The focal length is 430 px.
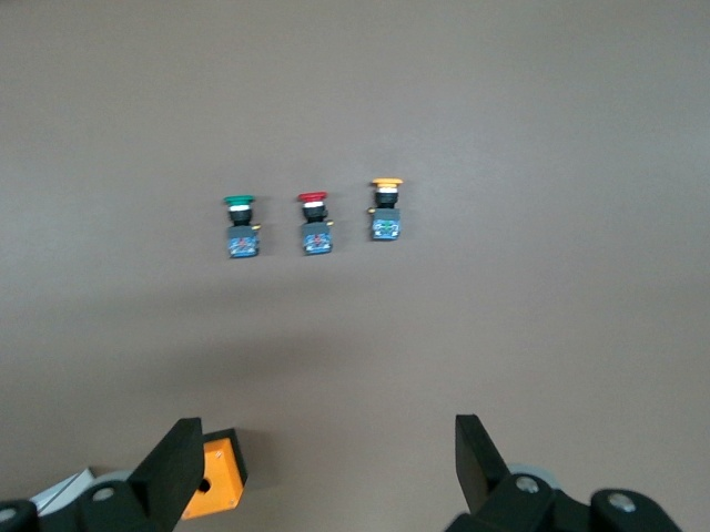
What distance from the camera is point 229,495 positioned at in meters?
0.542

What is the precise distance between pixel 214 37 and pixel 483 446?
587mm

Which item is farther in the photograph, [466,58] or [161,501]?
[466,58]

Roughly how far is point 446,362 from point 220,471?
0.328 meters

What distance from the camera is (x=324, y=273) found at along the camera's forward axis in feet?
1.902

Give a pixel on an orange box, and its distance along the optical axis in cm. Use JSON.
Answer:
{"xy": [215, 477], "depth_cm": 53.9}

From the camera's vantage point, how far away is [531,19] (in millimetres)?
550

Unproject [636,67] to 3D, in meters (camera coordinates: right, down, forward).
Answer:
(0.367, -0.264, 0.559)

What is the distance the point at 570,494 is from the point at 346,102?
639 millimetres

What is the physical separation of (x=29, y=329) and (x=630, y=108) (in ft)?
2.826

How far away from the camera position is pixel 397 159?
567mm

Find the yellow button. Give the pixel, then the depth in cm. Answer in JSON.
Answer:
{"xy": [386, 211], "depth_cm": 54.5}

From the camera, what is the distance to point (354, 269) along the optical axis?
22.85 inches

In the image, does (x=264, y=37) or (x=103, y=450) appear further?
(x=103, y=450)

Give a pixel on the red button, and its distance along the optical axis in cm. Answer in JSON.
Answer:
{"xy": [314, 223], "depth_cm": 54.6}

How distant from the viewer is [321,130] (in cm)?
56.0

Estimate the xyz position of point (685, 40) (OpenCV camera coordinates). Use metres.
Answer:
(0.427, -0.297, 0.557)

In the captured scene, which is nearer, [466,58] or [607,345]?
[466,58]

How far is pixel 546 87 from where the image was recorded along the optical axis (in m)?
0.560

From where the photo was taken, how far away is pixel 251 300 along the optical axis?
1.907ft
